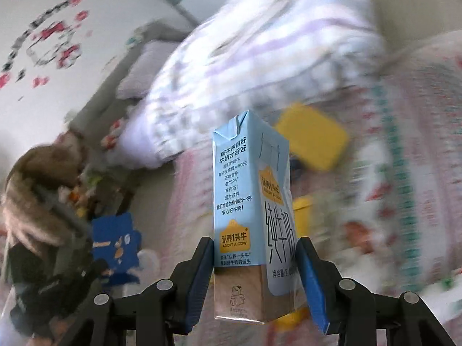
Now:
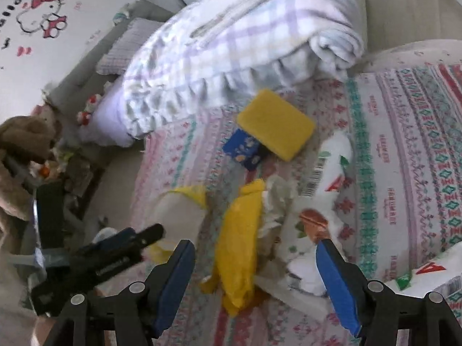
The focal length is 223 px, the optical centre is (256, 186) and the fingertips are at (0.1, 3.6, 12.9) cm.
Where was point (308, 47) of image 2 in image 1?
[331, 56]
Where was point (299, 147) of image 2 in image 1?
[337, 158]
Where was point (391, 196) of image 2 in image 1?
[428, 199]
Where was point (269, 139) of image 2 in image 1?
[306, 152]
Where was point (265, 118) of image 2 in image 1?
[300, 131]
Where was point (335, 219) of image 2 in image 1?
[378, 227]
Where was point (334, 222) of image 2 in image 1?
[377, 230]
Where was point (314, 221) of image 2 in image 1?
[359, 231]
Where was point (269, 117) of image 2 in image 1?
[303, 130]
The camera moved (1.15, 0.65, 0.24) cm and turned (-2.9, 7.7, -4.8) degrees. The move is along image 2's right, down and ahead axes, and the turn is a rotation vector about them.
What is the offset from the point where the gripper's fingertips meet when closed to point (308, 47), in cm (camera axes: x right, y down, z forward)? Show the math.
Match in image 1: (331, 56)
Lens distortion: too large to triangulate
Depth: about 23.4 cm
Right of the camera: about 6.4 cm
Down from the camera: about -17.4 cm
From the fingertips = (right, down, depth) - fingertips = (6.4, -17.4, 23.4) - (0.1, 3.6, 12.9) = (6.3, -21.0, 10.5) cm
Between the fingers? no
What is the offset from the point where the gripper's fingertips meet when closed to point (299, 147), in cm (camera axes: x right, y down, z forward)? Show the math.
Match in image 1: (337, 158)
Lens distortion: small
With the camera's turn undone = (337, 158) rotated by (2.9, -7.7, 4.8) degrees = (307, 153)
Parallax in x = 307 - 299 = 8 px, too small to triangulate
Depth: about 25.6 cm
Right of the camera: about 5.1 cm
Down from the camera: about -4.5 cm
From the fingertips = (right, down, depth) - fingertips = (5.1, -4.5, 25.6) - (0.1, 3.6, 12.9) = (5.0, -8.1, 12.7) cm
Between the fingers? no
